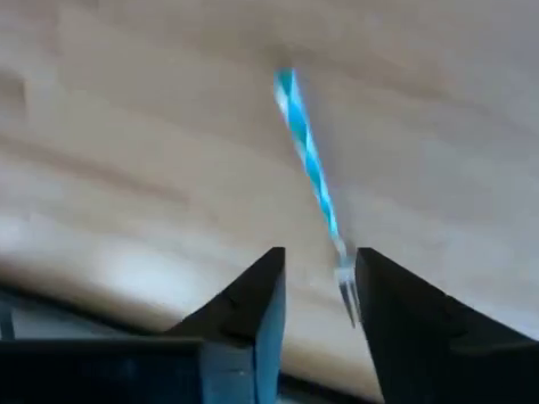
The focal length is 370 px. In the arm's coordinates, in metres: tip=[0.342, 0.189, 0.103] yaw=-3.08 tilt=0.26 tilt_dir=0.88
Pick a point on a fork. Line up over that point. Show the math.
Fork: pixel (309, 165)
Spot straight below the gripper: (349, 134)
Offset right in the picture ≈ -0.022 m
Offset up in the picture ≈ -0.018 m
Picture right, in the arm's axes = (cos(yaw), sin(yaw)) = (cos(-3.08), sin(-3.08)) = (-0.998, -0.062)
Picture up, in the arm's axes = (-sin(yaw), cos(yaw)) = (0.062, -0.998)
Move = offset right × picture right + offset up × picture up = -0.022 × (-0.998, -0.062) + (-0.018) × (0.062, -0.998) = (0.021, 0.019) m
Target = tip + move = (0.342, 0.189) + (0.021, 0.019) = (0.363, 0.208) m
Length of the move = √(0.021² + 0.019²) = 0.028 m
Lined up already (within 0.02 m)? 0.028 ≥ 0.02, so no
